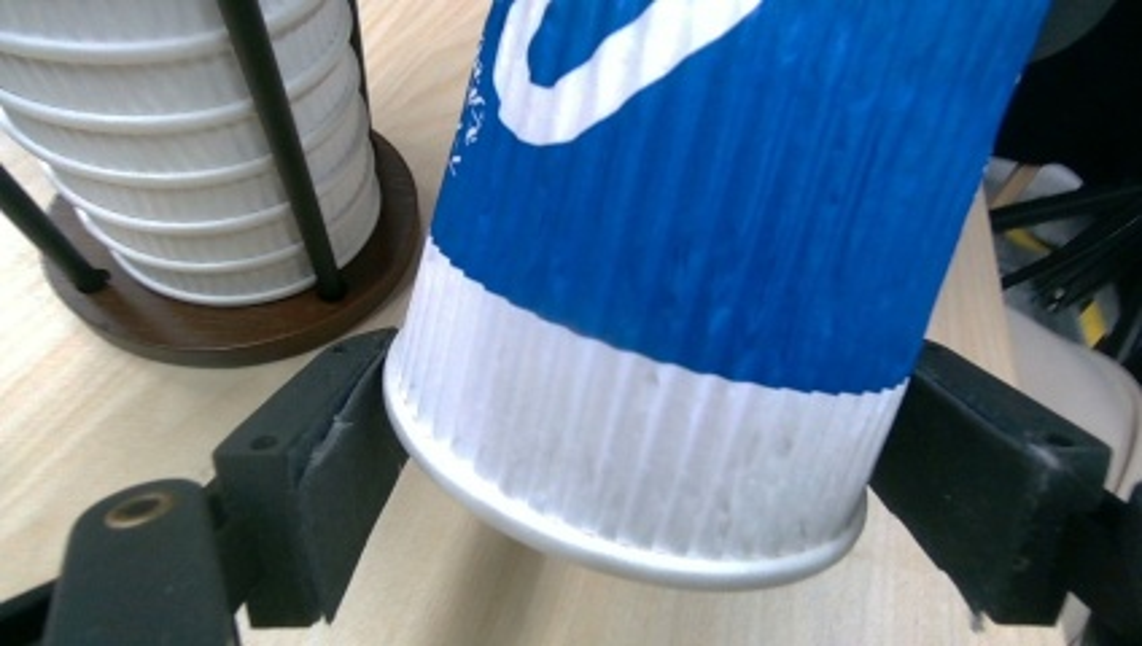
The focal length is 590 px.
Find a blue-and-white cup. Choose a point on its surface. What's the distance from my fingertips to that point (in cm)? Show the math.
Where the fingertips would meet: at (621, 362), depth ≈ 11.4 cm
Blue-and-white cup: at (701, 270), depth ≈ 5.5 cm
Forward = object depth - fingertip depth = 5.5 - 11.4 = -5.9 cm
Right of the fingertips ≈ 0.3 cm
Down from the fingertips ≈ -1.2 cm
Straight-line distance = sqrt(forward^2 + right^2 + down^2) = sqrt((-5.9)^2 + 0.3^2 + (-1.2)^2) = 6.0 cm
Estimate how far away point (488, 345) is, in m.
0.06
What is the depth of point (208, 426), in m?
0.16
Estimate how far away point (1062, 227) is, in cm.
112.7
